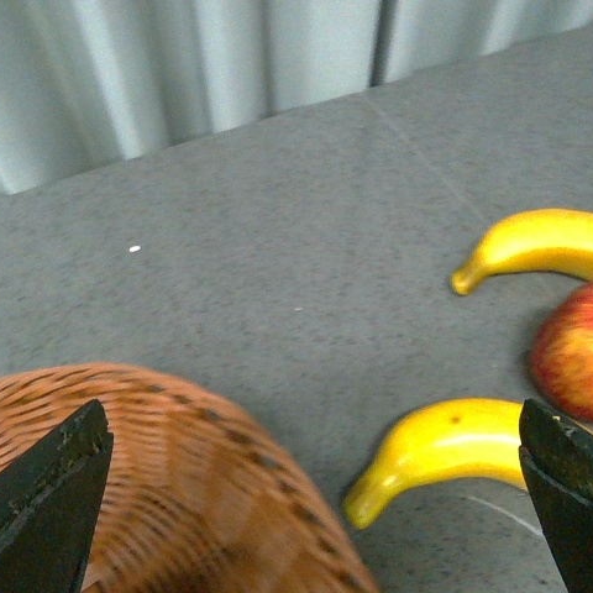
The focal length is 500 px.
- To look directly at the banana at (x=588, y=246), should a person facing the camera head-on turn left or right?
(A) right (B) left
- (B) left
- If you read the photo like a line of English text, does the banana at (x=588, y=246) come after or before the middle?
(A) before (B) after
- (B) after
